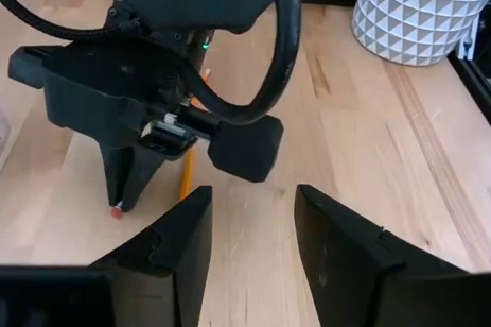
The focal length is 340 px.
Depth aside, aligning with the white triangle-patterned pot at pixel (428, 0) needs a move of 0.196 m to the right and 0.072 m up.
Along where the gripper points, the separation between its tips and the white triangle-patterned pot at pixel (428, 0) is 0.278 m.
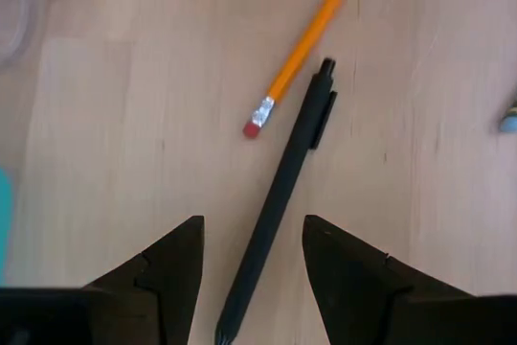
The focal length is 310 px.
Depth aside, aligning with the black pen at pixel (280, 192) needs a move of 0.013 m to the right and 0.001 m up.
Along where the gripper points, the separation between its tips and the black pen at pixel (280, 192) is 0.031 m.
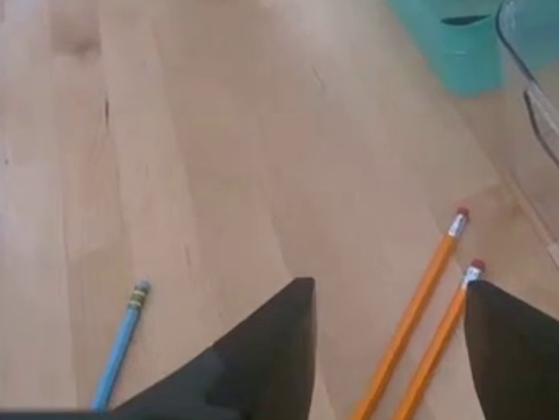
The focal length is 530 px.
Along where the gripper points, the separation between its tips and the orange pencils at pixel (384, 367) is 0.133 m.
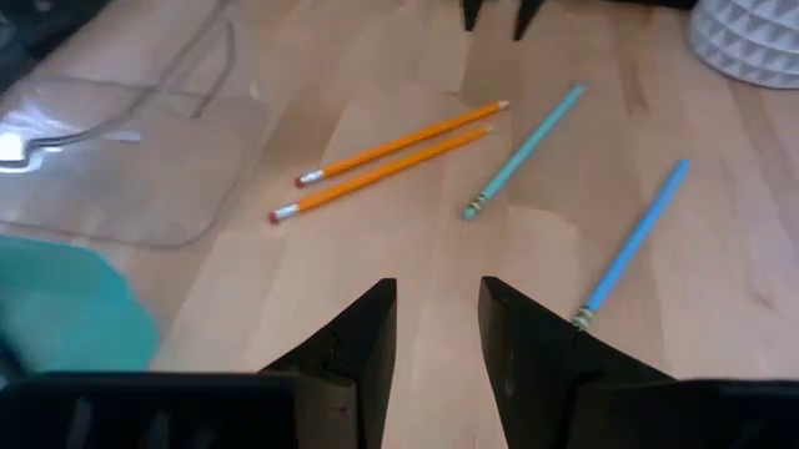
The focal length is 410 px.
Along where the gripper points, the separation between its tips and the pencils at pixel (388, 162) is 0.205 m.
